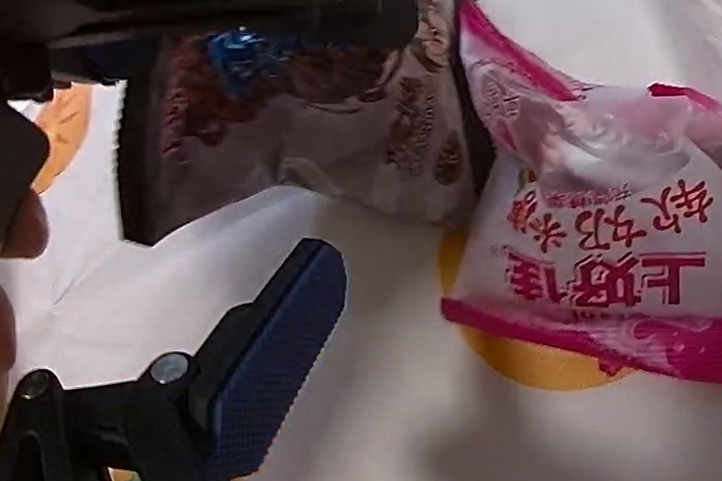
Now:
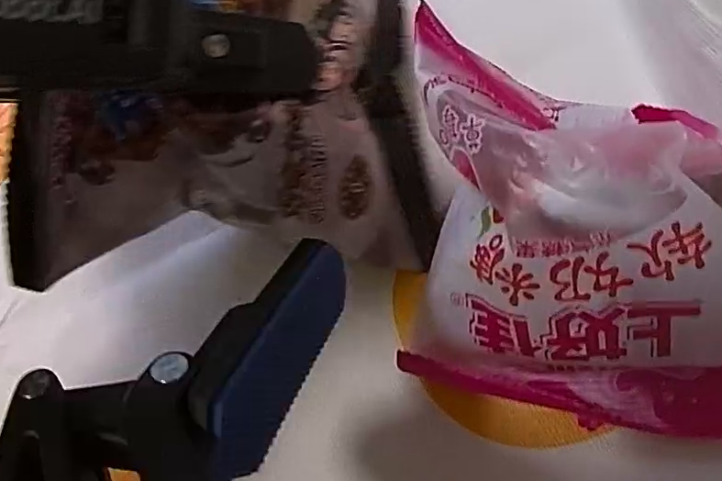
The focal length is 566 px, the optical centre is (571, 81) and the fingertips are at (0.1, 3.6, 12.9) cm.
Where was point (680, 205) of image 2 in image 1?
[684, 164]
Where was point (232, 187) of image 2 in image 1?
[323, 151]
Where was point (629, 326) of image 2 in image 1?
[644, 274]
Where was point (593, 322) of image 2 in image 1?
[612, 270]
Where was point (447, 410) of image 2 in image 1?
[481, 355]
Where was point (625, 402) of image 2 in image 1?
[641, 349]
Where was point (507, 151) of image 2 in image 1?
[540, 118]
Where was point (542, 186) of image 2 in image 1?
[569, 147]
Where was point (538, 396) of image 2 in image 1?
[564, 341]
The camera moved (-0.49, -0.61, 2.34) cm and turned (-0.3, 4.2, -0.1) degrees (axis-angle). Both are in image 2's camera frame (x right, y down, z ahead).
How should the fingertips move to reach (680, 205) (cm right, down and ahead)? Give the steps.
Match in image 1: (684, 164)
Lens distortion: small
Corrected for the turn = (684, 164) rotated by (0.3, -4.2, 0.1) degrees = (641, 160)
Parallax in y = 160 - 205 = -45 px
Pixels from centre = 160 - 81 = 79 px
Depth = (focal length * move down - pixels from centre * move ahead) / parallax = (566 * (-0.61) - 79 * 2.34) / (-45) = (-345.26 - 184.86) / (-45) = -530.12 / (-45) = 11.8 cm
Right of the camera = (x - centre x) * depth / focal length = (680 - 571) * 11.8 / 566 = 2.3 cm
Down from the camera = (y - centre y) * depth / focal length = (205 - 81) * 11.8 / 566 = 2.6 cm
Offset = (right, down, depth) - fingertips = (2.3, 2.6, 11.8) - (0.1, 3.6, 12.9) = (2.2, -1.0, -1.1) cm
Between the fingers? maybe
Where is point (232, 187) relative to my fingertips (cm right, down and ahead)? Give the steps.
Match in image 1: (323, 151)
Lens distortion: too large to triangulate
Depth by eye ≈ 11.1 cm
Right of the camera ≈ -7.8 cm
Down from the camera ≈ 2.4 cm
Offset = (right, down, depth) - fingertips = (-7.8, 2.4, 11.1) - (0.1, 3.6, 12.9) = (-7.9, -1.2, -1.8) cm
Between the fingers? no
